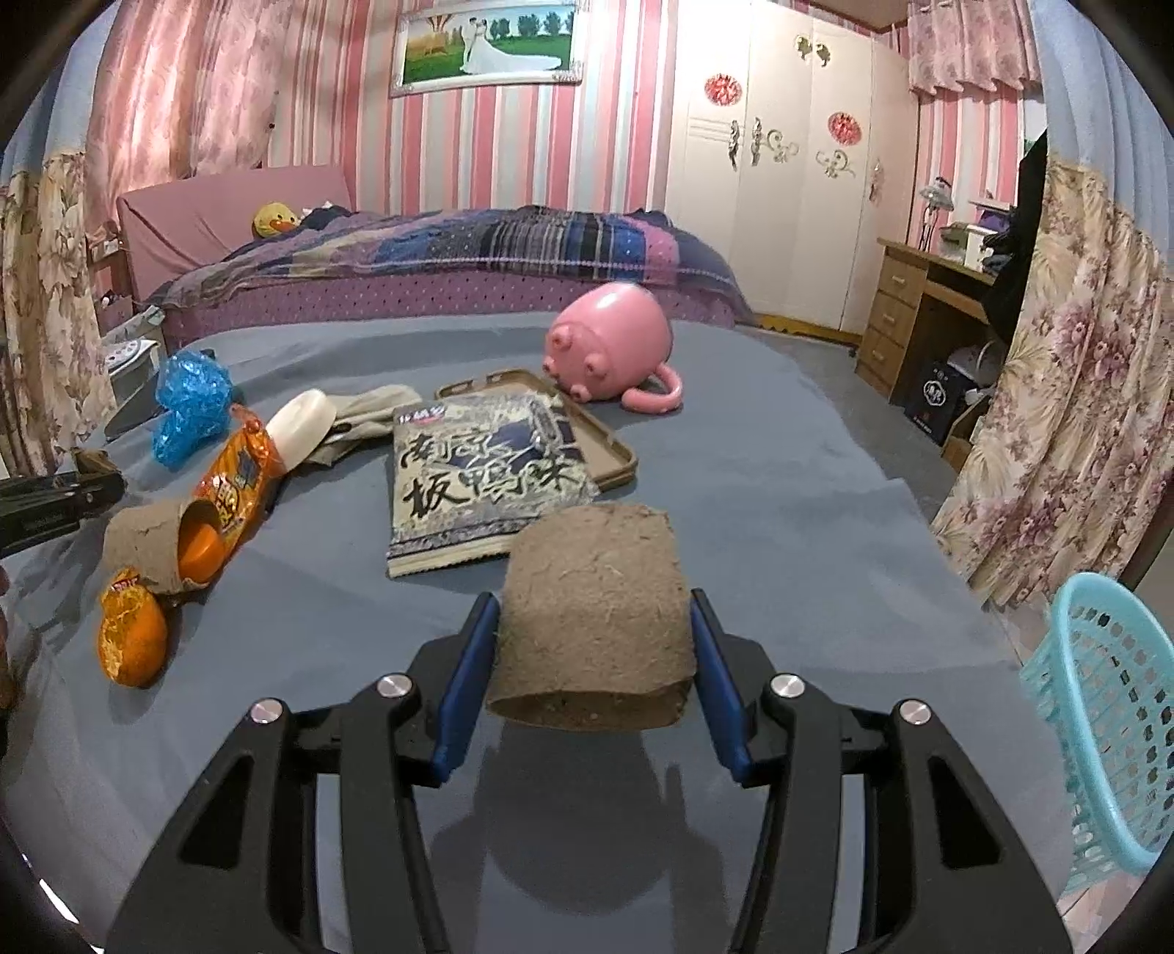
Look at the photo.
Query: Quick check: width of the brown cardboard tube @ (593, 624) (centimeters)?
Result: About 4.8 cm
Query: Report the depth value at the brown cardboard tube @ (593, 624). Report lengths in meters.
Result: About 0.100 m
